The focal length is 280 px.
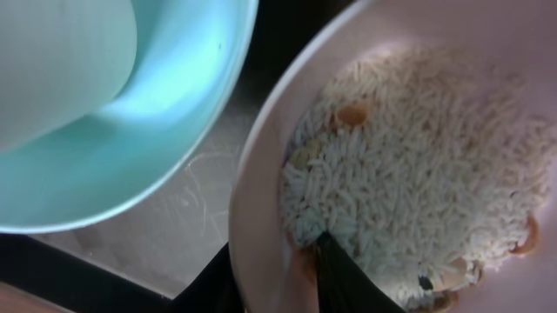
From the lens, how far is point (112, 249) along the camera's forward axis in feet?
0.411

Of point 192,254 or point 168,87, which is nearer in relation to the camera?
point 168,87

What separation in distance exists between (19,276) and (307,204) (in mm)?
141

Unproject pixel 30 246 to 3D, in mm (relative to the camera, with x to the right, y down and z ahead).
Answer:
(-111, 41, 127)

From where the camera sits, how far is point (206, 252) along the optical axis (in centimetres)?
12.3

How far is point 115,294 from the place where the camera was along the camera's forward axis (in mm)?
131

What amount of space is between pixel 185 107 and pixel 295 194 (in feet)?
0.162

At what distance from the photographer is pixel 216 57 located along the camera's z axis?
9.7 cm

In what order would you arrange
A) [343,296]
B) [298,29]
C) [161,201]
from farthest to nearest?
[161,201] → [298,29] → [343,296]

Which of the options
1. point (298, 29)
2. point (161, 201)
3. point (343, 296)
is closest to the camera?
point (343, 296)

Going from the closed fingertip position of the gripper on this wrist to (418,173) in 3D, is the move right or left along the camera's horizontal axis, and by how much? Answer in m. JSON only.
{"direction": "right", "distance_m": 0.052}

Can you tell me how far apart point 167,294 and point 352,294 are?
0.339 ft

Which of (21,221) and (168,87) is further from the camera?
(168,87)

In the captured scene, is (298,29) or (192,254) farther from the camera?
(192,254)

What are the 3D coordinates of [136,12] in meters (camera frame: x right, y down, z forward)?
(-0.047, -0.048, 0.095)

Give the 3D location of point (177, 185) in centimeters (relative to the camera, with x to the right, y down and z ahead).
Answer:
(-4.0, 1.2, 11.4)

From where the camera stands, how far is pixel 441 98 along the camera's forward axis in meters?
0.098

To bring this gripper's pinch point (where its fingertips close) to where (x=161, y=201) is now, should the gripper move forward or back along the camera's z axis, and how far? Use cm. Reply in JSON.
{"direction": "forward", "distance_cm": 2.2}

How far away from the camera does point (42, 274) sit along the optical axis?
130 mm

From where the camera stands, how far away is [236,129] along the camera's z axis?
10.6 cm

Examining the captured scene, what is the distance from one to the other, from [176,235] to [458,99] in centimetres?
12.2

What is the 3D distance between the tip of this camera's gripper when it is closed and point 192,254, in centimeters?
4.8

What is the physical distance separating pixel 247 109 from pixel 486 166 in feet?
0.296

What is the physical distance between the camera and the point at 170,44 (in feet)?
0.319

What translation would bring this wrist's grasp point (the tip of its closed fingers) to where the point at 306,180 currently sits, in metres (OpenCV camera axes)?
(0.011, -0.026, 0.004)

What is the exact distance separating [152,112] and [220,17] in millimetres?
41

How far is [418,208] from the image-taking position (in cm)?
10.3
